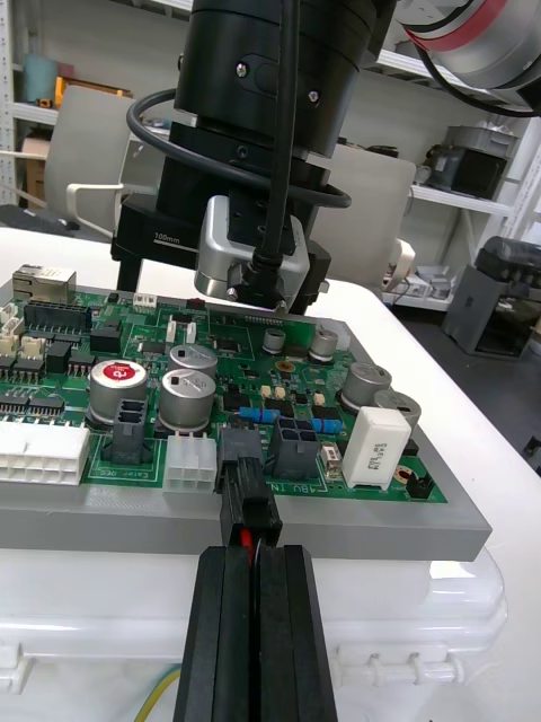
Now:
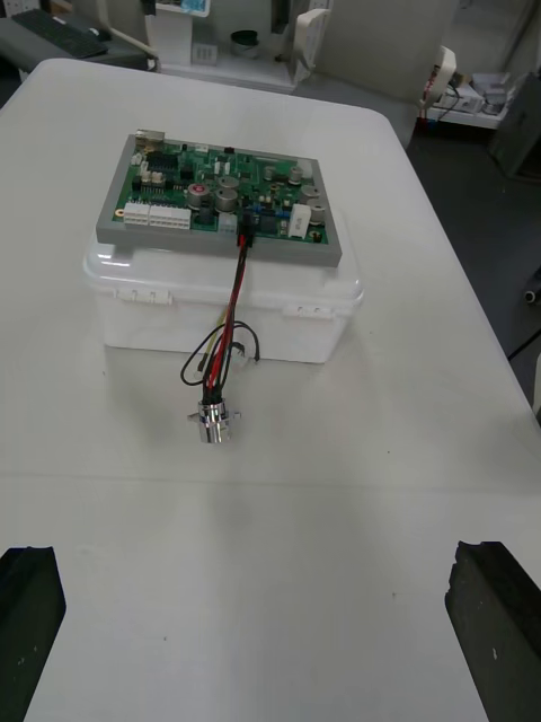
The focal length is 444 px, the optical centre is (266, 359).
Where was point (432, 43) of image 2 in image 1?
[387, 237]
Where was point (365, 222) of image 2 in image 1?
hidden
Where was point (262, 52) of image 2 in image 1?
hidden
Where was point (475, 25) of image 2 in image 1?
[412, 231]
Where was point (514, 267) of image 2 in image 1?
hidden
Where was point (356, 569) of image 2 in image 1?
out of view
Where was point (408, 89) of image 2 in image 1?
[370, 274]
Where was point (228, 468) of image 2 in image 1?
out of view
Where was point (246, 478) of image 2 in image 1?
out of view
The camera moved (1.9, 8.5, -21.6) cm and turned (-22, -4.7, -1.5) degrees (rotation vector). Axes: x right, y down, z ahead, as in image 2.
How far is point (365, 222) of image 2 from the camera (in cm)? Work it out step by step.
Same point in image 1: hidden, so can't triangulate
Estimated depth ≈ 68.2 cm
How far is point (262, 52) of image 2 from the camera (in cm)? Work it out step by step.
Same point in image 1: hidden, so can't triangulate
Estimated depth ≈ 240.8 cm
